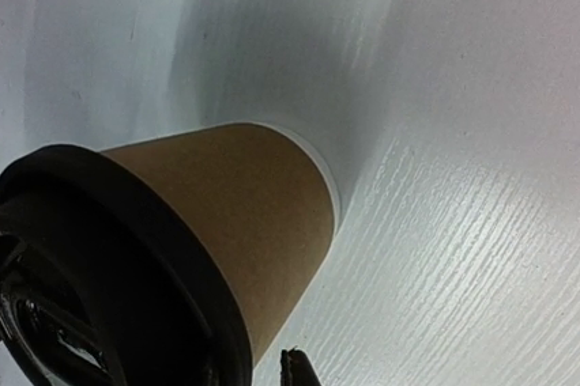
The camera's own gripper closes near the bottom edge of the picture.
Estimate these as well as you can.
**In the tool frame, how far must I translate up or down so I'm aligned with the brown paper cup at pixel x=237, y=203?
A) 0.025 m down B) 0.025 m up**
B

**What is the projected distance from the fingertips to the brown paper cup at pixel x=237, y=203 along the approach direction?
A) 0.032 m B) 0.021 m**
A

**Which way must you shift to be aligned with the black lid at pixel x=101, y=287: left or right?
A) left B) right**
A

